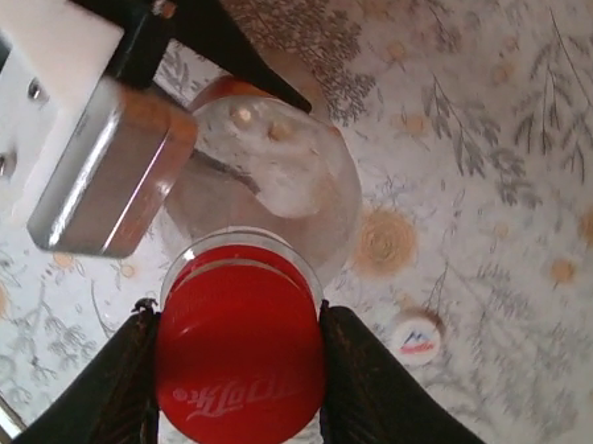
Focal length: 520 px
Query: Left or right: which way does the red cap located at [241, 353] travel to reach the white cap located at [416, 337] in this shot?
Result: right
Query: Is the white cap located at [416, 337] wider than 1.4 cm in width?
Result: yes
Query: Does sliding the red cap located at [241, 353] across to the white cap located at [416, 337] bring it closer to the camera or take it farther from the camera?
Result: farther
